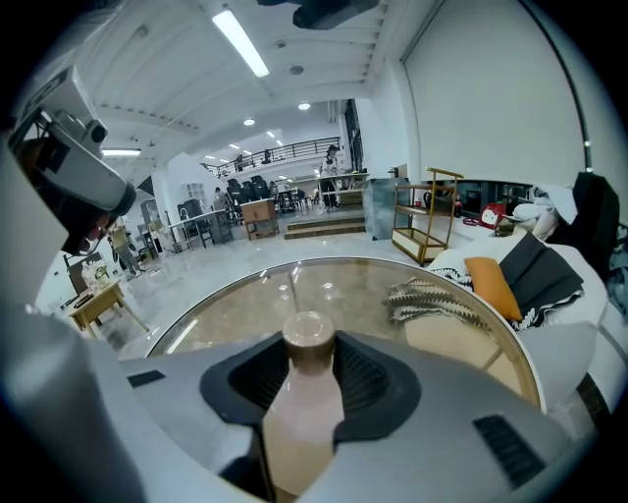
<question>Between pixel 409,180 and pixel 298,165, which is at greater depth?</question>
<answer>pixel 298,165</answer>
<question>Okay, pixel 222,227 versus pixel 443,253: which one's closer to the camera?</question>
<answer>pixel 443,253</answer>
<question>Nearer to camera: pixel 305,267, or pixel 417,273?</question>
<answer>pixel 417,273</answer>
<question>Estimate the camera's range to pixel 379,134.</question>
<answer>~2.04 m</answer>
